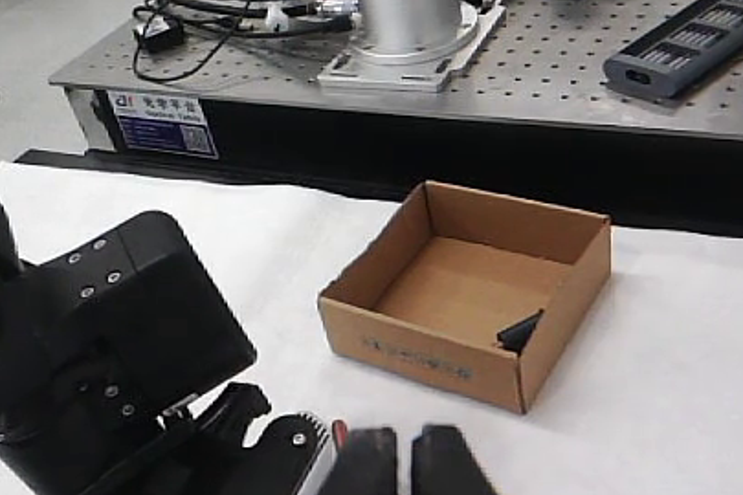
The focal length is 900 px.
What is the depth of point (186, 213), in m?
0.79
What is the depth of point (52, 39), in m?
3.15
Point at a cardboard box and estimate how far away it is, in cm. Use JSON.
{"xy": [432, 343], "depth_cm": 54.9}
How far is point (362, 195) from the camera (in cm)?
79.7
